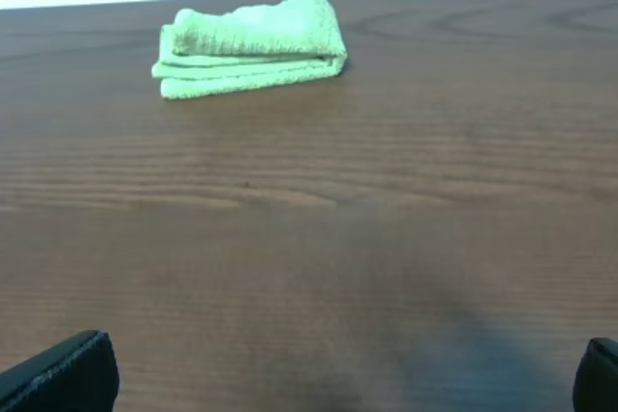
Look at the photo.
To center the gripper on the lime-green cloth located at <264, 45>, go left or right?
Left, that's it.

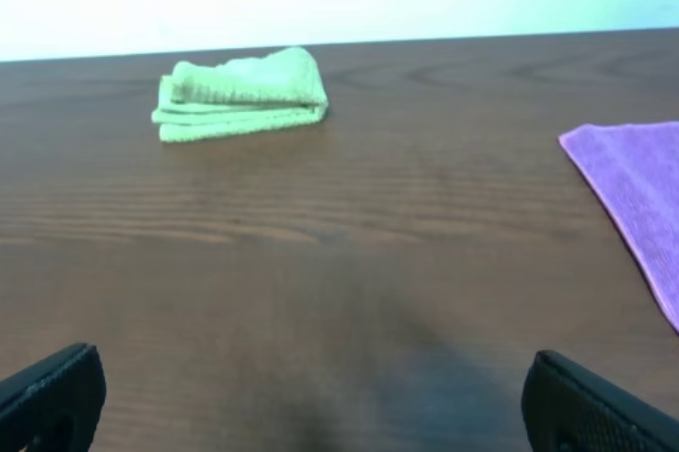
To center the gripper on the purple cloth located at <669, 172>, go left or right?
Right, that's it.

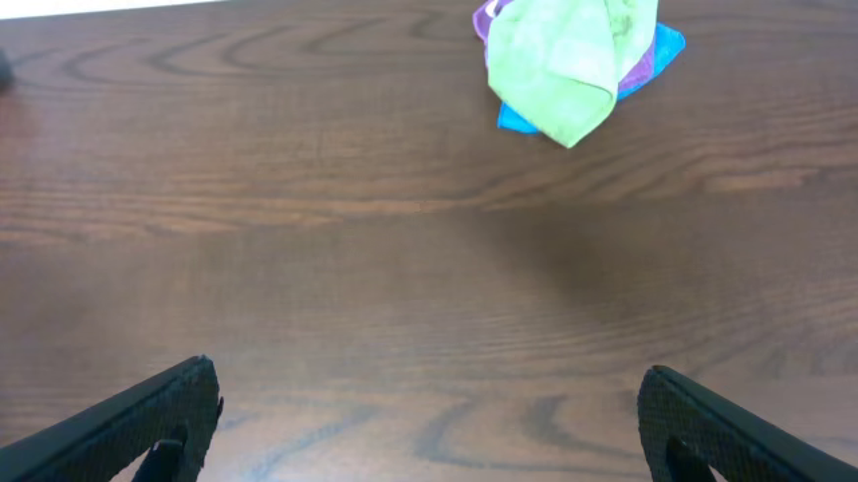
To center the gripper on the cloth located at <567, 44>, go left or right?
Right, that's it.

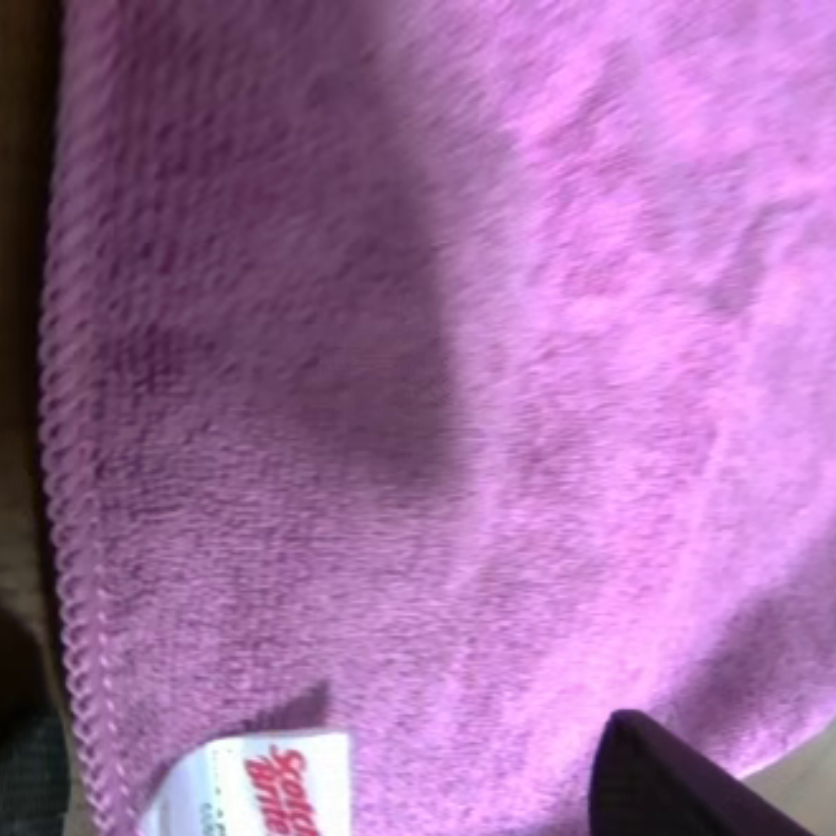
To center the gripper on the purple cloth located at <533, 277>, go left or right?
Right, that's it.

